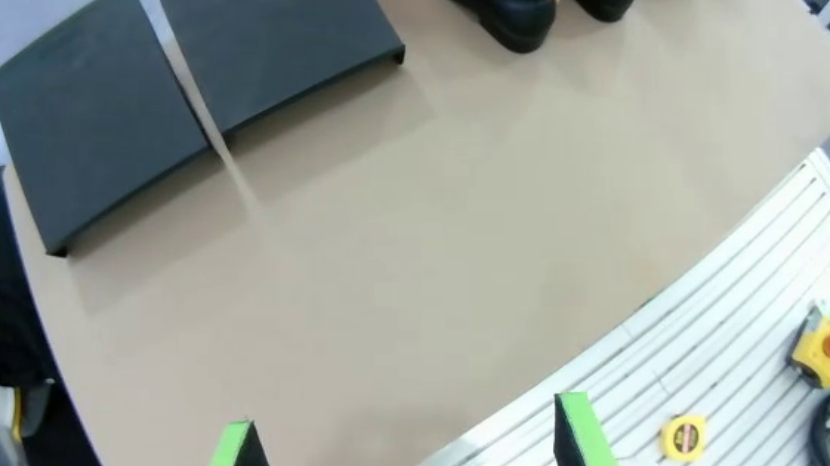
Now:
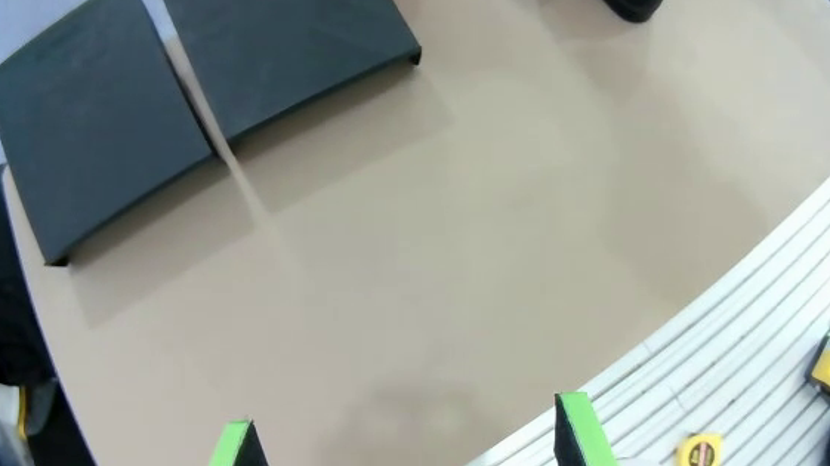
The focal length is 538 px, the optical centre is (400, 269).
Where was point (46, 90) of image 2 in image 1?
[49, 89]
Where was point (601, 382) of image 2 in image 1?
[584, 366]
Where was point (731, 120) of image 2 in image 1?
[703, 112]
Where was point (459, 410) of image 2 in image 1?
[446, 387]
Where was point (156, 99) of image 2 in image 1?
[155, 96]
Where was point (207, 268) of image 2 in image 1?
[203, 257]
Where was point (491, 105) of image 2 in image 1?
[472, 101]
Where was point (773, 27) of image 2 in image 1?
[743, 24]
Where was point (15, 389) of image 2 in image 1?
[10, 391]
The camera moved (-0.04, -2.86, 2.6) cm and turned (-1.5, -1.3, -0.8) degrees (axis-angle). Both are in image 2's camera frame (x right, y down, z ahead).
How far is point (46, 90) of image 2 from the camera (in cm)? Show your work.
In image 1: (49, 89)
Lens distortion: too large to triangulate
Depth: about 46.1 cm
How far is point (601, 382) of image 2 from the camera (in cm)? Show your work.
In image 1: (584, 366)
Lens distortion: too large to triangulate
Depth: about 61.8 cm
